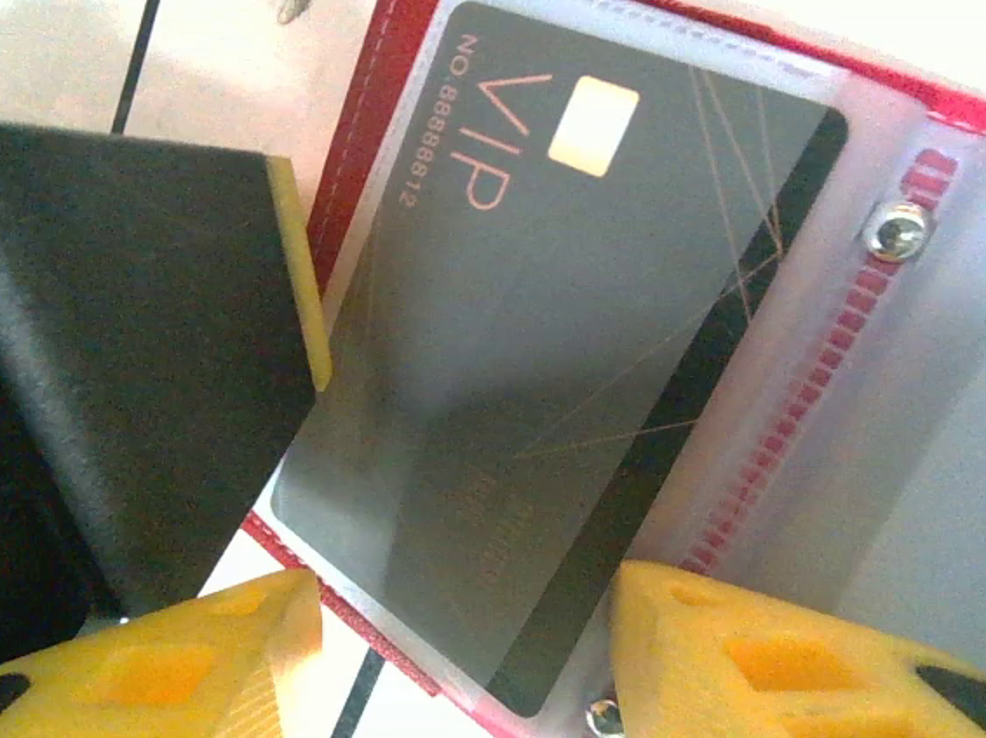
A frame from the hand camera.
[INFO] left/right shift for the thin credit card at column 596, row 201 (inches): 0.7 to the right
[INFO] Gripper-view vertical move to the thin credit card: up
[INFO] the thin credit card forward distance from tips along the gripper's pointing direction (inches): 0.9
